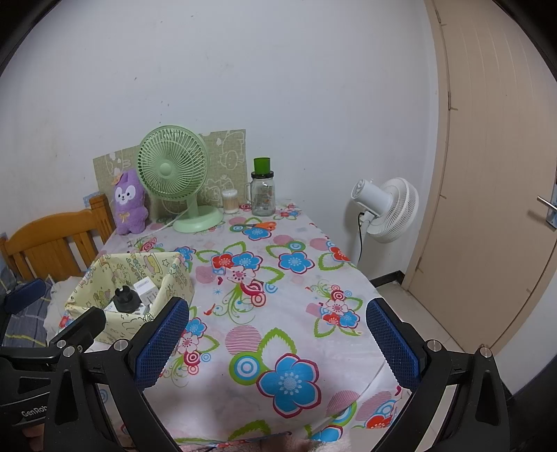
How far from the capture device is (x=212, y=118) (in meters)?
0.631

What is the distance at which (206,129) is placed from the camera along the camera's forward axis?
0.644 meters

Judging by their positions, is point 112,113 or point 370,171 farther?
point 370,171

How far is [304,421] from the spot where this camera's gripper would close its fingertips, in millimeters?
203

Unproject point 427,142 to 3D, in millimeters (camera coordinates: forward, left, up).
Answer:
(903, -852, 543)

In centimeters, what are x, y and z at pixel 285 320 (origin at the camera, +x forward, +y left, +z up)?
(34.2, -1.4, -13.9)

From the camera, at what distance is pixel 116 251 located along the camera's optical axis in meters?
0.530

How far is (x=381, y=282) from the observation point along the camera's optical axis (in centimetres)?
136.5

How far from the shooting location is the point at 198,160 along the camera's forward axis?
497mm

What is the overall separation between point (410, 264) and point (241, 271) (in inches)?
50.53

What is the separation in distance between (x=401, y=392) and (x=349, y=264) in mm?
314

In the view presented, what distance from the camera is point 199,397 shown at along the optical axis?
8.53 inches

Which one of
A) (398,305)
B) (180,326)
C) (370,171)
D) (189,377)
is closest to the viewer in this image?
(180,326)

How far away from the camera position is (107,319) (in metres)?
0.216

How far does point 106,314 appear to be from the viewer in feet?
0.706

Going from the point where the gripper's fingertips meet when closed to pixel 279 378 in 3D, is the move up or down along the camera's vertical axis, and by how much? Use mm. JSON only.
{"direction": "down", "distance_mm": 156}

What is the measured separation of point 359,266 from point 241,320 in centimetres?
100.5

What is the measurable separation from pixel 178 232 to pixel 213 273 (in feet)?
0.852

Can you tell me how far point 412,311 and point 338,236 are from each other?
0.789 m

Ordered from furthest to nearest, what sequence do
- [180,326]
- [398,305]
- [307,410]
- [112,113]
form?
[398,305] > [112,113] > [307,410] > [180,326]

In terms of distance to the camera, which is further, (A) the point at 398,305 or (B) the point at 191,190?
(A) the point at 398,305

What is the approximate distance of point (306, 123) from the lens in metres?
0.725

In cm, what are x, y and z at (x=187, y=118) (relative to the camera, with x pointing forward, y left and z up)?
(60.3, 30.4, 40.8)

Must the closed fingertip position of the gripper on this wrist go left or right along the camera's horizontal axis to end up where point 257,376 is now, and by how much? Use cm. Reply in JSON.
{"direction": "left", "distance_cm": 2.8}

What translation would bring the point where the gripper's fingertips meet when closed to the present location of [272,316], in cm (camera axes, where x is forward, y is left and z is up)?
(22.2, 0.8, -9.7)

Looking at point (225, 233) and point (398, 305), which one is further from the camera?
point (398, 305)

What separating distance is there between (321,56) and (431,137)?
0.765m
